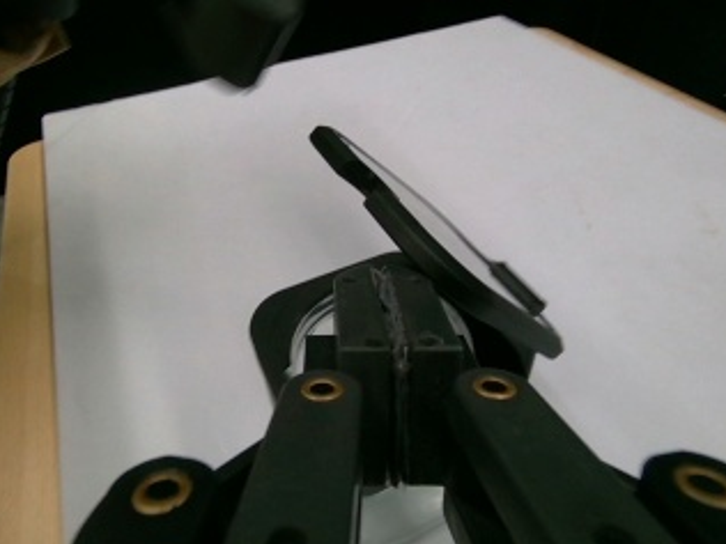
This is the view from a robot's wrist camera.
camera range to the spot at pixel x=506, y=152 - 0.380 metres
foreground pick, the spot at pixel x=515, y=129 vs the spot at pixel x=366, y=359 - the spot at pixel x=366, y=359
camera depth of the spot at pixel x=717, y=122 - 0.409 metres
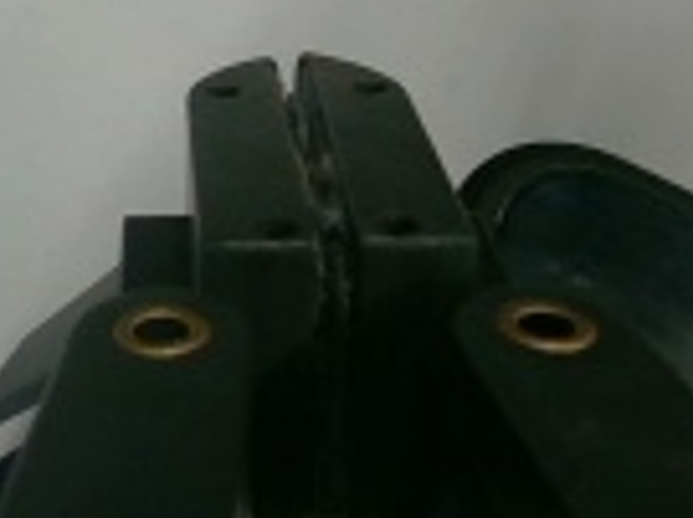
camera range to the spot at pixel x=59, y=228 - 0.201 metres
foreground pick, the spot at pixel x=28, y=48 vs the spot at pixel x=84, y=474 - the spot at pixel x=84, y=474
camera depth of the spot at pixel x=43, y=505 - 0.061 metres
